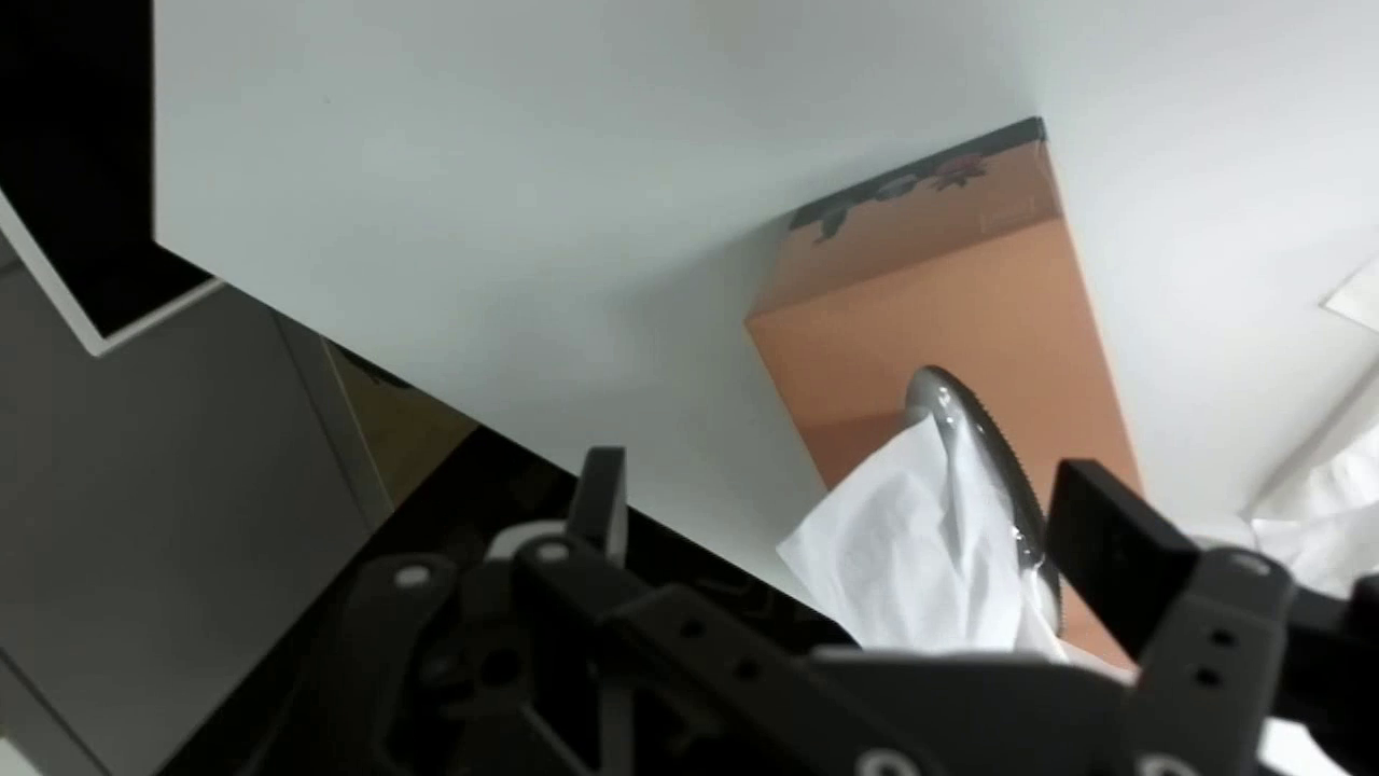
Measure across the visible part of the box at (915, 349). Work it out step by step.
Actual span ≈ 11.0 cm
Endpoints: (777, 387), (1089, 302)
Apparent span = √((1089 - 777)² + (387 - 302)²) = 323 px
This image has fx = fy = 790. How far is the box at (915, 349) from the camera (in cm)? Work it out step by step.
Depth = focal length × actual span / apparent span = 790 × 11.0 / 323 = 26.9 cm
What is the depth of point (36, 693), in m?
1.145
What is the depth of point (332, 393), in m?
1.620
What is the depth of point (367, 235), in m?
0.486
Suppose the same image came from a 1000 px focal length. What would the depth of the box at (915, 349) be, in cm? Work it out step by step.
Depth = focal length × actual span / apparent span = 1000 × 11.0 / 323 = 34.1 cm
